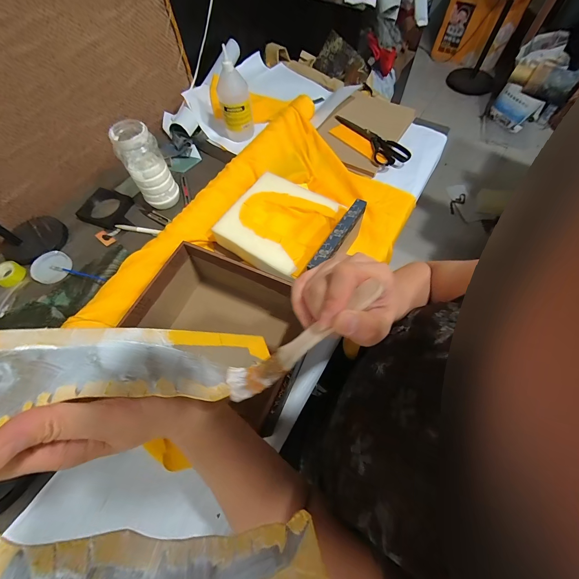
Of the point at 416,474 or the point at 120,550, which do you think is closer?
the point at 120,550

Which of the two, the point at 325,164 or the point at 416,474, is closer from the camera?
the point at 416,474

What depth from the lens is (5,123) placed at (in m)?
0.539

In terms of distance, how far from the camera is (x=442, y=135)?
2.398ft

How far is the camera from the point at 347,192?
65.2cm

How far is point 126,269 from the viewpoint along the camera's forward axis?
1.670 feet

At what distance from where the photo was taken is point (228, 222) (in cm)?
54.3

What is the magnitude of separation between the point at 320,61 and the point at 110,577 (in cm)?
146.2

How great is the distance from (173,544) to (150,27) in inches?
37.33

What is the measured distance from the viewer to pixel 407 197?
25.32 inches

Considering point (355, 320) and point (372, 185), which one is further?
point (372, 185)

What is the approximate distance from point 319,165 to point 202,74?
2.377ft

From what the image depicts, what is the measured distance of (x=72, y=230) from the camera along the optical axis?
650 millimetres

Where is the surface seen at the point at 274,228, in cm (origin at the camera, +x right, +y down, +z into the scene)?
(-3.1, -12.4, 55.3)

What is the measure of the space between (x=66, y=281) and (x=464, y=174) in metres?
1.939

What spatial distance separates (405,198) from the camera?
0.642 metres

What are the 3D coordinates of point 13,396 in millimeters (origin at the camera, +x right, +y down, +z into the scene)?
(-152, 59, 151)

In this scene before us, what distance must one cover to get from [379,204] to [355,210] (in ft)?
0.558

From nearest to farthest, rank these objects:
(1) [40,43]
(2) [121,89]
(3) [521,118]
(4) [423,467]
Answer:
(4) [423,467], (1) [40,43], (2) [121,89], (3) [521,118]

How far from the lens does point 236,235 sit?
1.738 ft

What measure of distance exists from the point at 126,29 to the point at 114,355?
79.9 cm

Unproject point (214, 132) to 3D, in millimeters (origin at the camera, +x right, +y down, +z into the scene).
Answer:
(-209, -437, 761)

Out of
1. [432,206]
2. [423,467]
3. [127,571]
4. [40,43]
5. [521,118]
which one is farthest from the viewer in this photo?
[521,118]
